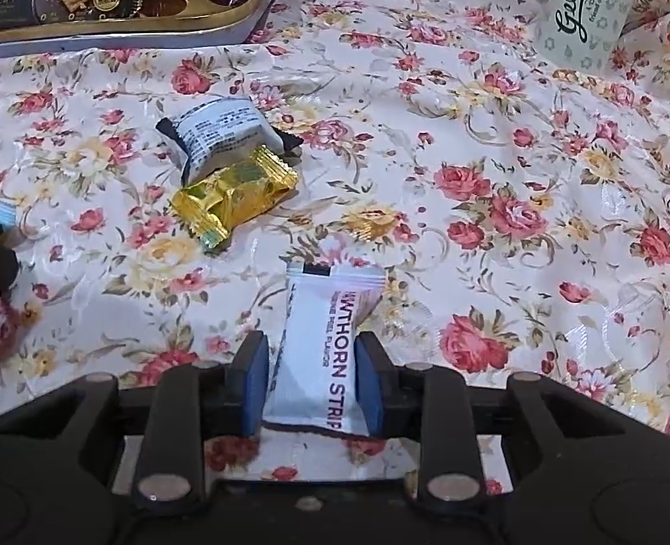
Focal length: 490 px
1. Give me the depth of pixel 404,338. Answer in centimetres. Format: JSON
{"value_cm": 18.0}
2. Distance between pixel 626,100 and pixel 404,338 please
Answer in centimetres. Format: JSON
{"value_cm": 25.6}
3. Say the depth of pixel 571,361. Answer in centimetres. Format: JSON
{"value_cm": 17.5}
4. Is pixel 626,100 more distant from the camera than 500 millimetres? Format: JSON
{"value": false}
